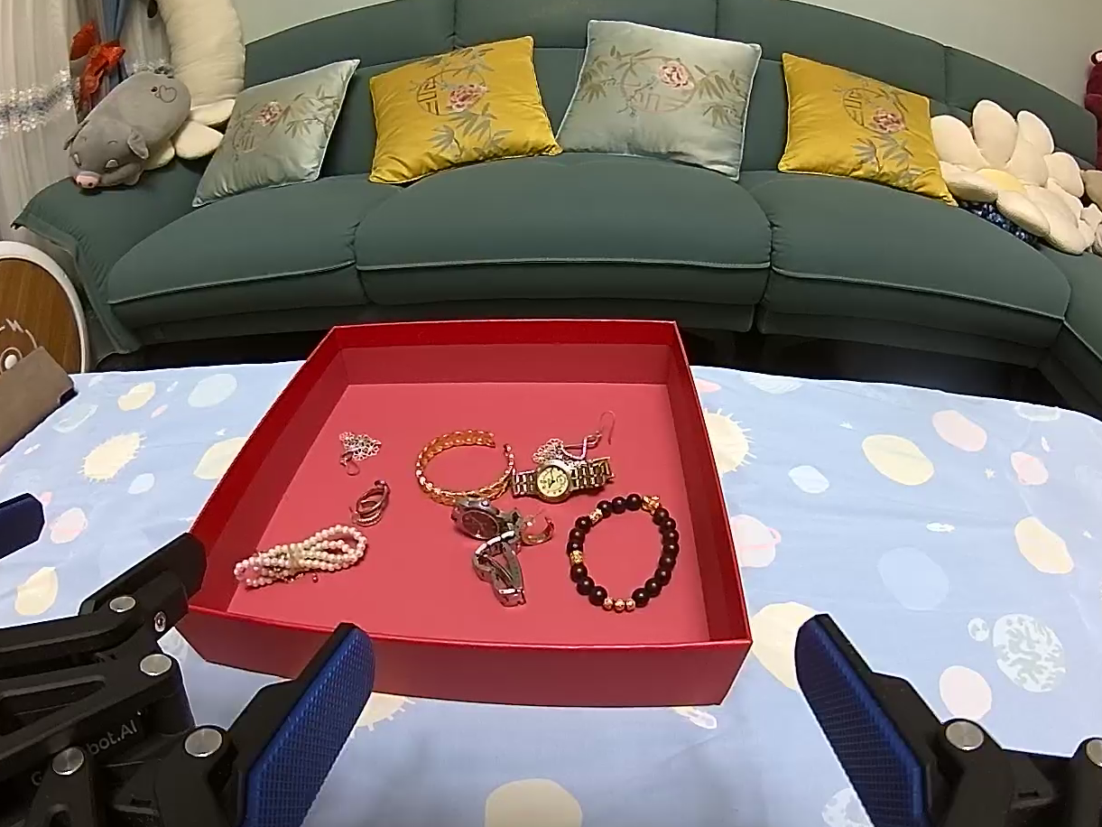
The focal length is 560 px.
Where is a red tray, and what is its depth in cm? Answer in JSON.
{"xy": [526, 381], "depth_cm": 38.1}
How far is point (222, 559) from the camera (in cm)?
23.1
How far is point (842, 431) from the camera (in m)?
0.344
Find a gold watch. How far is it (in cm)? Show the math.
Pixel: (557, 478)
Opposite edges: (512, 482), (611, 479)
Span in the image = √((611 - 512)² + (482 - 479)²) = 99 px
Real span ≈ 5.3 cm
Distance from the camera = focal length · real span / span in the image = 560 · 5.3 / 99 = 30.0 cm
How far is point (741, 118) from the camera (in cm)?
102.6
